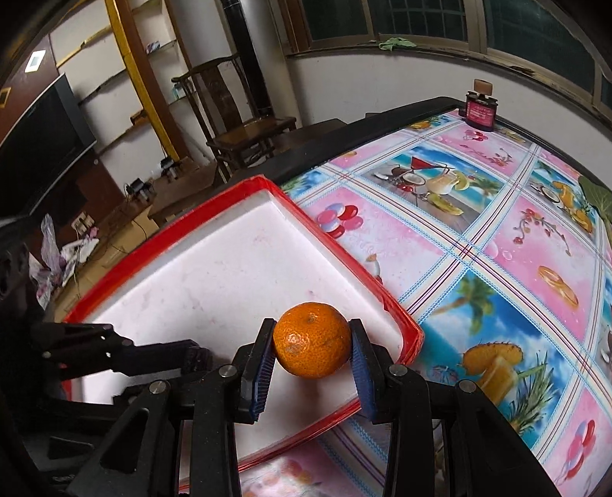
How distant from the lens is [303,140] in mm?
983

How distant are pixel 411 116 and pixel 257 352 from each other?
41.8 cm

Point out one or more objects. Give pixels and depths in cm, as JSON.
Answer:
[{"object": "small dark red bottle", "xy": [481, 107], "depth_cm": 26.2}, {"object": "orange tangerine", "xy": [311, 339], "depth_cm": 9.5}]

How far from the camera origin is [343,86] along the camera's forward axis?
1.302m

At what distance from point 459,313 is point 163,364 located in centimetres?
18.7

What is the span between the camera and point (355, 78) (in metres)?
1.192

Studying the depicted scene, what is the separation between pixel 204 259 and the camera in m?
0.203

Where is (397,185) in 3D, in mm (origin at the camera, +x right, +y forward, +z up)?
(90, 219, 64)

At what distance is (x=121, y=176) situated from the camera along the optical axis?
55.48 inches

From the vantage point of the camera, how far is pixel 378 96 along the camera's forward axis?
1.162 metres

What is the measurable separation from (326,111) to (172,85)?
1.184 metres

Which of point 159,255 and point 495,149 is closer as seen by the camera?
point 159,255

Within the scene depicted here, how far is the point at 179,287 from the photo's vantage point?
18.8 cm

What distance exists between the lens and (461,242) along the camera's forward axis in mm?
160

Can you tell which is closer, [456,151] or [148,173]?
[456,151]

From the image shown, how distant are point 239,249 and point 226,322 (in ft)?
0.226

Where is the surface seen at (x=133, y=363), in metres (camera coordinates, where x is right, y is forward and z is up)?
(-0.101, 0.100, -0.064)

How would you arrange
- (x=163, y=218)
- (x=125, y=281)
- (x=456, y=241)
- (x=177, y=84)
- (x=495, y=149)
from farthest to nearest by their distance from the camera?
(x=177, y=84)
(x=163, y=218)
(x=495, y=149)
(x=125, y=281)
(x=456, y=241)
